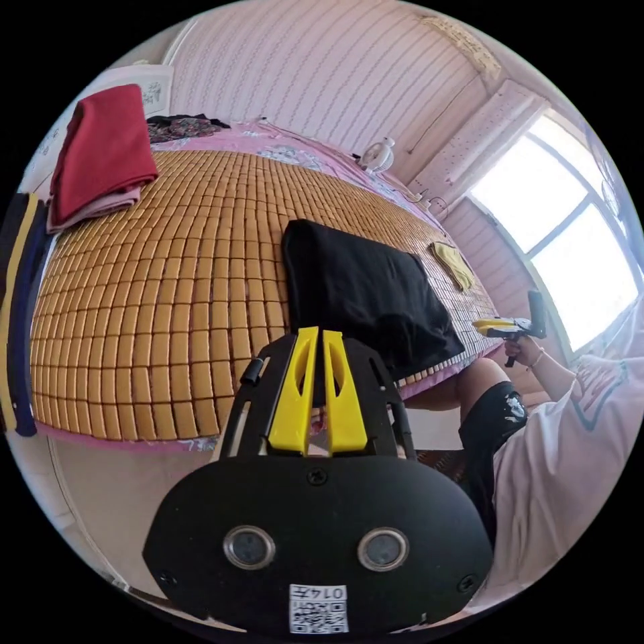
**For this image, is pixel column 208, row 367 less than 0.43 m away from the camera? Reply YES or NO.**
YES

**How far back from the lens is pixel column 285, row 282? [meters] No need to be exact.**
0.33

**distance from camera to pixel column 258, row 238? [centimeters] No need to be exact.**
35

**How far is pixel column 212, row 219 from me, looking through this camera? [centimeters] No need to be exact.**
33

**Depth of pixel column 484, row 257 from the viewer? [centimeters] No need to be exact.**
152

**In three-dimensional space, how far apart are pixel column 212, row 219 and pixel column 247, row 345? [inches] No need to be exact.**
12

